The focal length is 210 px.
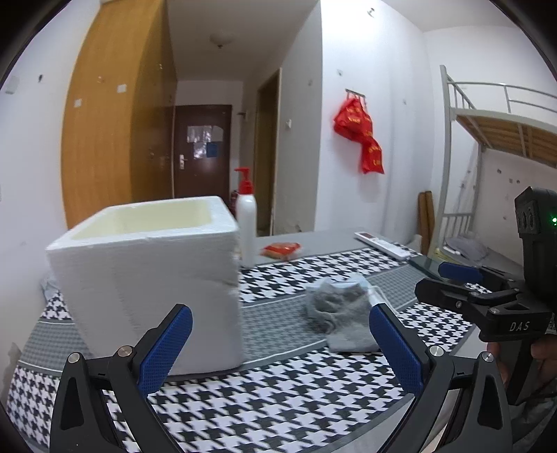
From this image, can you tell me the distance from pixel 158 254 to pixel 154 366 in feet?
0.299

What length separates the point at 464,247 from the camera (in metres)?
1.180

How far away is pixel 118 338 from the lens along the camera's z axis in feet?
0.468

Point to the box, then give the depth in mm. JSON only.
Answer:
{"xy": [150, 279], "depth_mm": 140}

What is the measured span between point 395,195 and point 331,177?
79.5 centimetres

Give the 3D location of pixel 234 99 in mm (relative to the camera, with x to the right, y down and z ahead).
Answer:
(-831, -2601, 3217)

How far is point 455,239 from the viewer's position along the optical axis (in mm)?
1275

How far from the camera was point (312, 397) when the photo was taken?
0.176 meters

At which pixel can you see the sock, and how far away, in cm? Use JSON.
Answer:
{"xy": [336, 310], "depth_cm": 26.8}

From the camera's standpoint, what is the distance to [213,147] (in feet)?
11.236

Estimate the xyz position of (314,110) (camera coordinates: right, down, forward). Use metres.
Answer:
(0.253, -0.976, 1.362)

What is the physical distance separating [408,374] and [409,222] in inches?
95.39

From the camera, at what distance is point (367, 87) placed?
51.64 inches

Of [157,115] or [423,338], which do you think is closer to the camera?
[423,338]

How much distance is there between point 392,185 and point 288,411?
2.015 meters

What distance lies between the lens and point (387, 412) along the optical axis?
145 mm

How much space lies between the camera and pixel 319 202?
152.0 centimetres

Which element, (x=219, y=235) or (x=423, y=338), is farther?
(x=423, y=338)

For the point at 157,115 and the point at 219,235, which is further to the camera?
the point at 157,115
